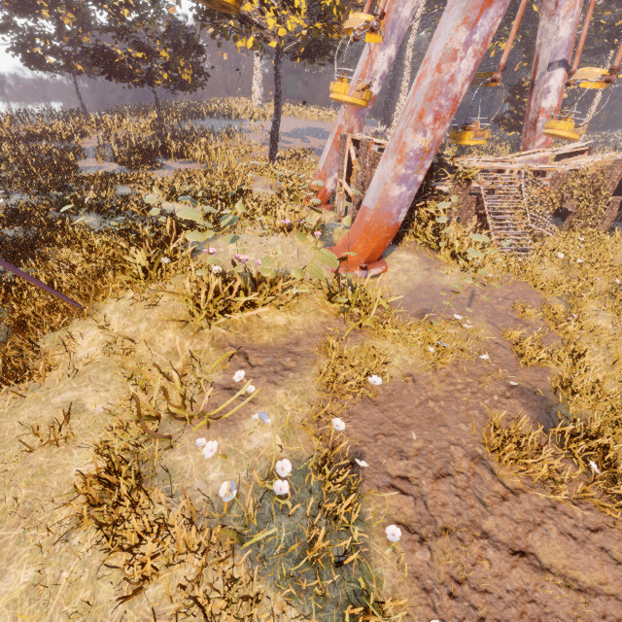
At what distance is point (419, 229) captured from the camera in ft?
44.2

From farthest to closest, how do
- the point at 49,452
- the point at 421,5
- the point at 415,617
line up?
the point at 421,5, the point at 49,452, the point at 415,617

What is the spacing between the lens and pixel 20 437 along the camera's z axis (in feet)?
17.6

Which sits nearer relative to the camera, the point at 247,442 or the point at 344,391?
the point at 247,442

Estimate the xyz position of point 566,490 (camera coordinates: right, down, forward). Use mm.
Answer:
(3993, 2806, 4867)

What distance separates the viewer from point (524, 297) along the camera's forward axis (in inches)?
411

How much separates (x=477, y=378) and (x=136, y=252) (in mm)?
9501

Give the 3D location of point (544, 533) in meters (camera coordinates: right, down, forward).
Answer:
(3.28, 3.12, 4.36)

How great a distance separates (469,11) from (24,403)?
563 inches

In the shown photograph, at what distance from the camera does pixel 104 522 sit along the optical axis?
4285 millimetres

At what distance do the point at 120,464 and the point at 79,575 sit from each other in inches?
51.1

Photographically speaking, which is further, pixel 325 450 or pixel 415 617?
pixel 325 450

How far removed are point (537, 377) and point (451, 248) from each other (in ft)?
19.8

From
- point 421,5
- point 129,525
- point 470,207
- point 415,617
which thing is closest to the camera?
point 415,617

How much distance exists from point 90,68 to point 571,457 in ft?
146

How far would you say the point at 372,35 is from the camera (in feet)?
40.1

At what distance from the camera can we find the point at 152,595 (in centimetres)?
353

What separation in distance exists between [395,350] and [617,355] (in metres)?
6.25

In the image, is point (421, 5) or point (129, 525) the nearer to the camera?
point (129, 525)

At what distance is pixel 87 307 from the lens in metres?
7.78

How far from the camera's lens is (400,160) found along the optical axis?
1008 centimetres

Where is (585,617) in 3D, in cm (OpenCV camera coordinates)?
(329, 368, 373)

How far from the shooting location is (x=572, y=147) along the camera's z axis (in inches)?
668
